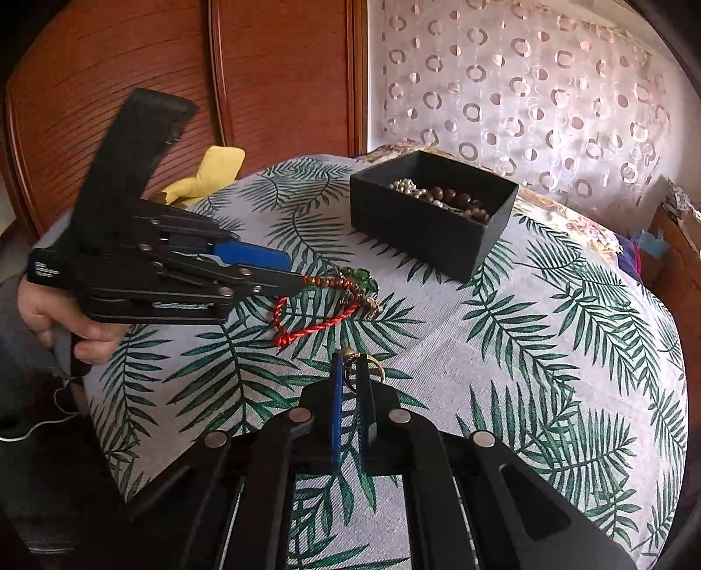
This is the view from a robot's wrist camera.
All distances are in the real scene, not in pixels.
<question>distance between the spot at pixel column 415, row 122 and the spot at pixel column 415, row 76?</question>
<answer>~40.3 cm</answer>
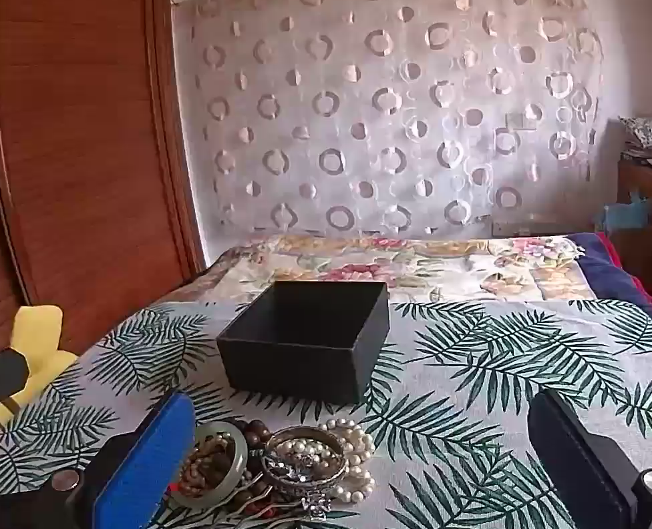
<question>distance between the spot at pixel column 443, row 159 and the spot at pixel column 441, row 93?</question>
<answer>~35.7 cm</answer>
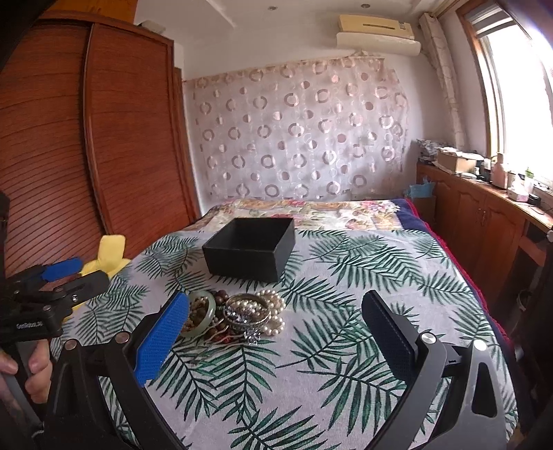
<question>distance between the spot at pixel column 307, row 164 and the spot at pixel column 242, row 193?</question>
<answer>~79.3 cm</answer>
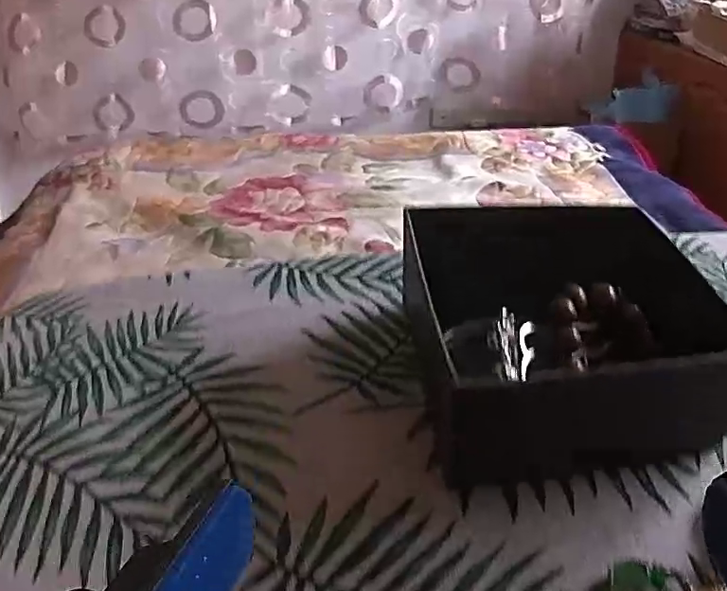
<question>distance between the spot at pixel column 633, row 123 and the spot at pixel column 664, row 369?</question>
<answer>~179.5 cm</answer>
